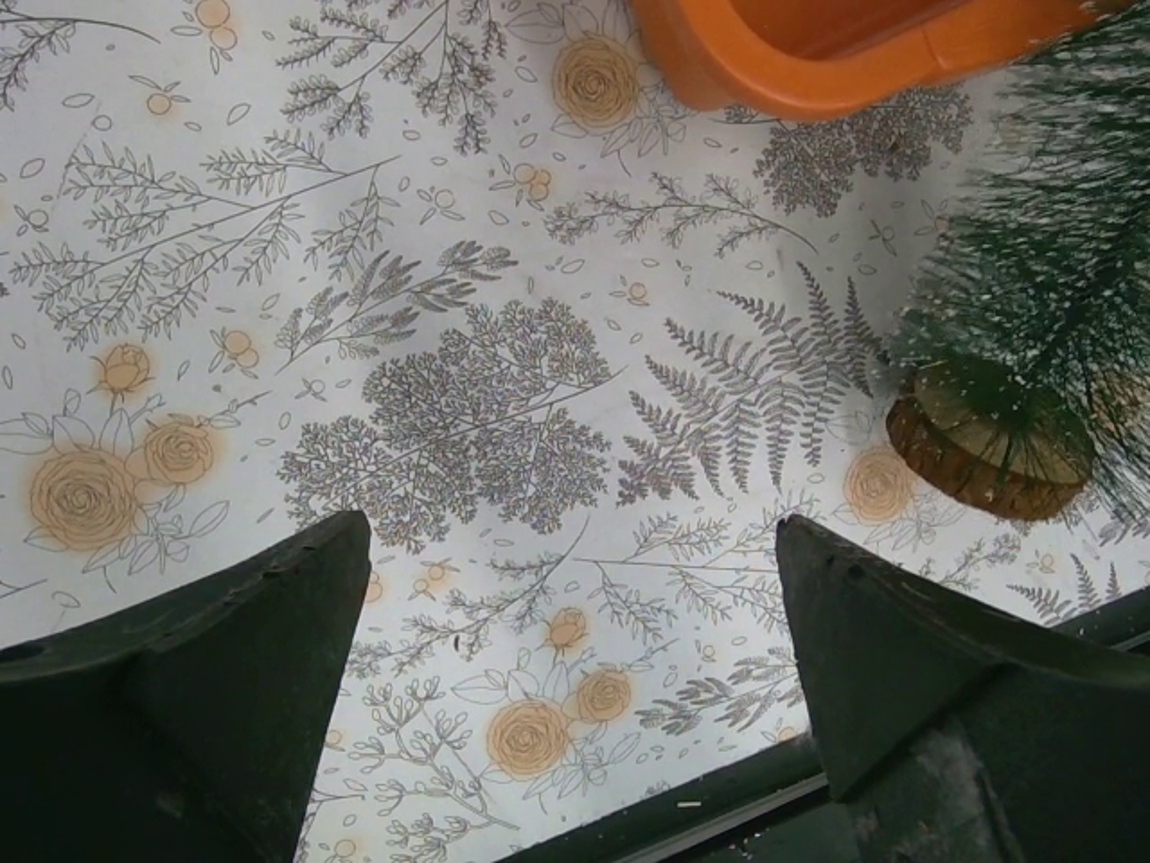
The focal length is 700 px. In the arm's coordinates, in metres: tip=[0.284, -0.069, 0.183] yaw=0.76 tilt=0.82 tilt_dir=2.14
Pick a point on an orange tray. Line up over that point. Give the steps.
Orange tray: at (787, 58)
Going straight down, the gripper lands at: (497, 454)
Offset right in the image ≈ 0.079 m
Offset up in the image ≈ 0.132 m
Image right, in the arm's axes = (cos(yaw), sin(yaw)) = (cos(0.76), sin(0.76)) = (0.725, 0.689)
Image up, in the arm's axes = (-sin(yaw), cos(yaw)) = (-0.689, 0.725)
Move = offset right × image right + offset up × image up = 0.079 × (0.725, 0.689) + 0.132 × (-0.689, 0.725) = (-0.034, 0.150) m
New position = tip + move = (0.284, -0.069) + (-0.034, 0.150) = (0.250, 0.081) m
Length of the move = √((-0.034)² + 0.150²) = 0.154 m
Already lined up (within 0.02 m)? 0.154 ≥ 0.02, so no
